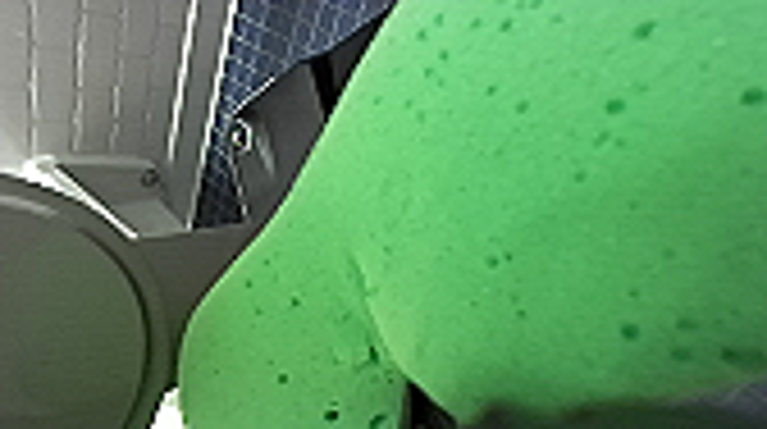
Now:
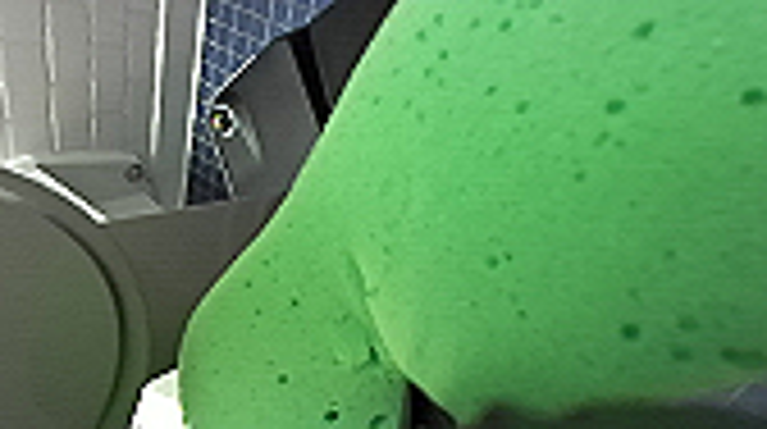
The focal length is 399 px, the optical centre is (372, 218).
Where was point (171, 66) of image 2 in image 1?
[193, 77]
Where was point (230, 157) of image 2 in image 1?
[244, 170]
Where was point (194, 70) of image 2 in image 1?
[215, 83]
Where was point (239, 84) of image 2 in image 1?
[258, 103]
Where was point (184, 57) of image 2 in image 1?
[207, 70]
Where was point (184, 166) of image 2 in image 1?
[198, 174]
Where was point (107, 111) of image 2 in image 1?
[129, 117]
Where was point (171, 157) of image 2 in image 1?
[185, 164]
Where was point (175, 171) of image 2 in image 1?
[189, 178]
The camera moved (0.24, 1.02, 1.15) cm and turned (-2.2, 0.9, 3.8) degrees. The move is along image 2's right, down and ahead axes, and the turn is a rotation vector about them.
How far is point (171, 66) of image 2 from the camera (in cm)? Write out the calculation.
In image 1: (193, 77)
Lens distortion: small
Without the rotation = (193, 77) rotated by (2.2, -0.9, -3.8) degrees = (173, 71)
Shift in y = 71 - 66 = 5 px, too small to triangulate
Depth by eye ≈ 109.2 cm
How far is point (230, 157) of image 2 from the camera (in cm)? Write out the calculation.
In image 1: (244, 170)
Lens distortion: small
Without the rotation = (244, 170) rotated by (2.2, -0.9, -3.8) degrees = (233, 163)
Shift in y = 163 - 157 = 6 px, too small to triangulate
Depth by eye ≈ 67.5 cm
